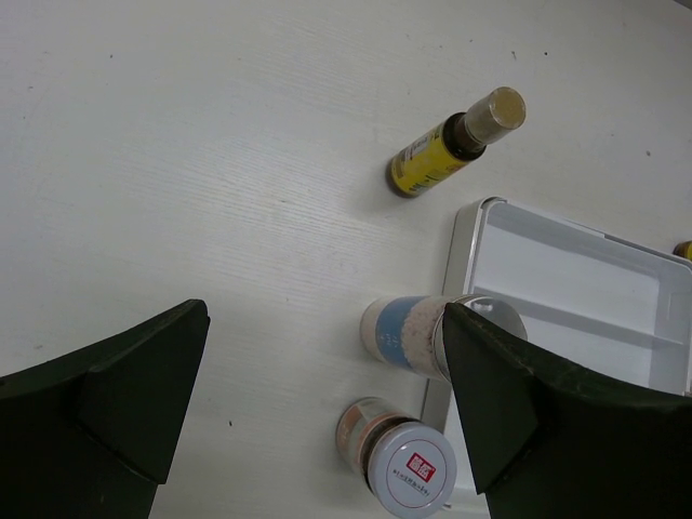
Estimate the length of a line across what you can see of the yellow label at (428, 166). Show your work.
True size ~ 3.8 cm
Opposite edges: (412, 144), (439, 182)
Size in pixels = sqrt((439 - 412)**2 + (182 - 144)**2) = 47 px
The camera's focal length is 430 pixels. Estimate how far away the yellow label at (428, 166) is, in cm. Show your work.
Distance = focal length * true size / size in pixels = 430 * 3.8 / 47 = 34.8 cm
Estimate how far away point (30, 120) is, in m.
0.324
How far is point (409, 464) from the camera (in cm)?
27.9
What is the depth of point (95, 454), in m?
0.084
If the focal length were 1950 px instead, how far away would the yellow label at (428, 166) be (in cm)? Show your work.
Distance = focal length * true size / size in pixels = 1950 * 3.8 / 47 = 157.7 cm
